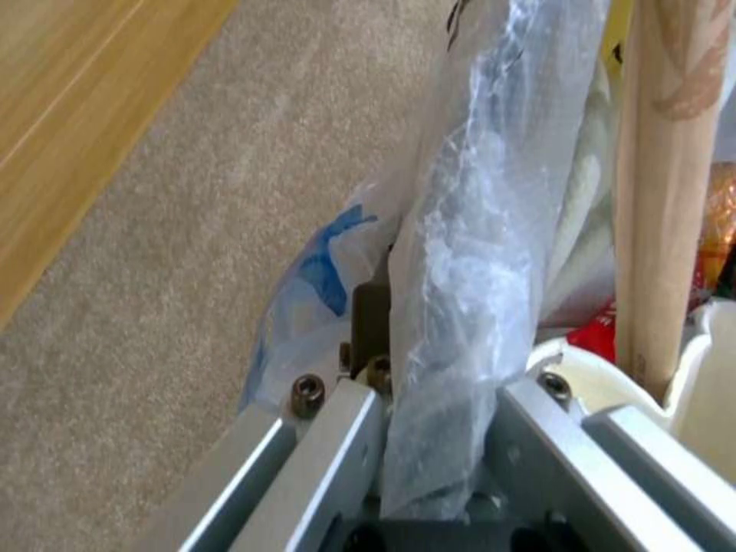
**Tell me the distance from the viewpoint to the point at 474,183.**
9.4 centimeters

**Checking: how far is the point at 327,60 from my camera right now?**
47.9 centimeters

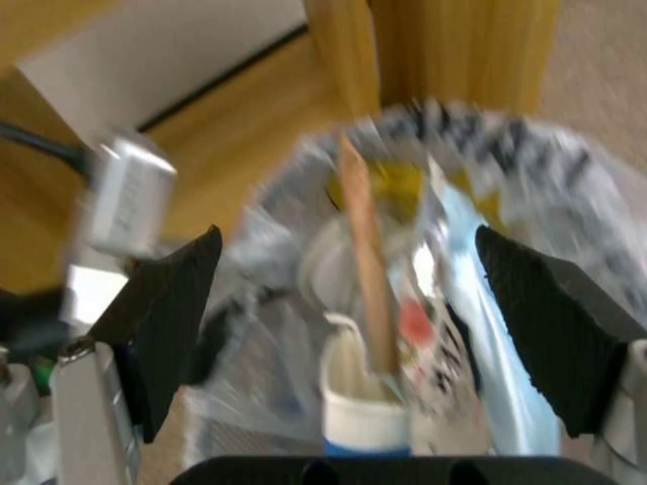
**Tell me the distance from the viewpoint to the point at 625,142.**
54.2 centimeters

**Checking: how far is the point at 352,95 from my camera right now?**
54.4 centimeters

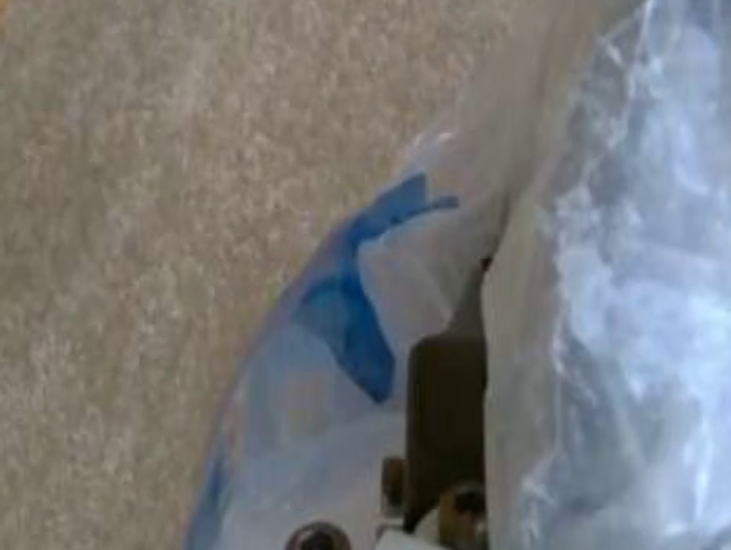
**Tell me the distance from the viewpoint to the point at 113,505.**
35.9 centimeters

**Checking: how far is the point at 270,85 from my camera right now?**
43.5 centimeters

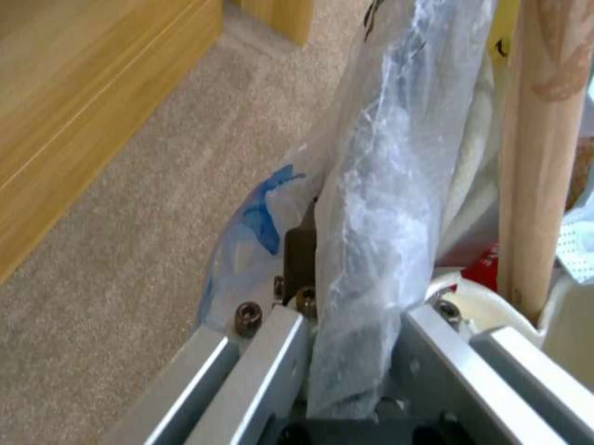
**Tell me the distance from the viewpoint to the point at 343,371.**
8.7 centimeters

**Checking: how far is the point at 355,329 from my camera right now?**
8.6 centimeters

